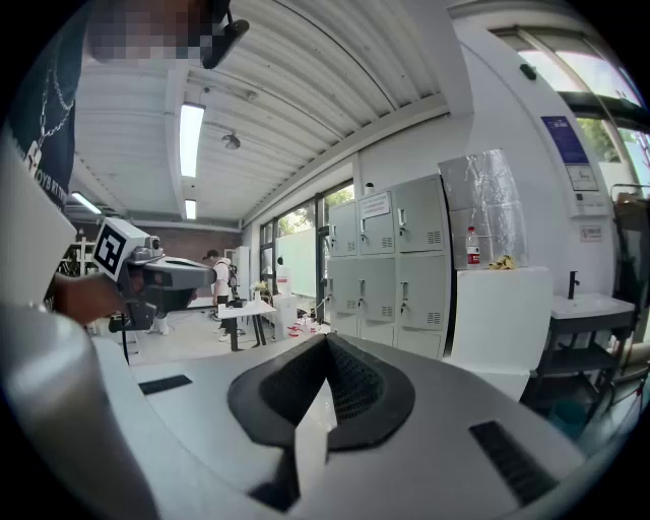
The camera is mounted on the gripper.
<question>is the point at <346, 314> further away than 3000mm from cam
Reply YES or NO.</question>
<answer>NO</answer>
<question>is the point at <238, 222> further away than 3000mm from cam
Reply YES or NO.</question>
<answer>YES</answer>
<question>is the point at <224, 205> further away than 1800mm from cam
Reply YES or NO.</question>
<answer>YES</answer>
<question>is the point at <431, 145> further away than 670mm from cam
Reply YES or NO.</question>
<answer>YES</answer>
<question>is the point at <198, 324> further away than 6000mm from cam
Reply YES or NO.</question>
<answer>NO</answer>
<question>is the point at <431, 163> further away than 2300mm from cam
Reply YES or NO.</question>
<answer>NO</answer>
